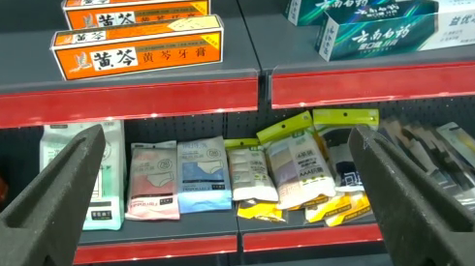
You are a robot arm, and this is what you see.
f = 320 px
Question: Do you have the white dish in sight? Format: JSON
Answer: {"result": false}

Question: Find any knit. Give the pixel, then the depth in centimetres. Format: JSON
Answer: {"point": null, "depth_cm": null}

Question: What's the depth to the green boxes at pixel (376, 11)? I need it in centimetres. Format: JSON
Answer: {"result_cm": 36.3}

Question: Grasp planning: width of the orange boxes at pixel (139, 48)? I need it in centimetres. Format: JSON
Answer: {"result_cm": 5.0}

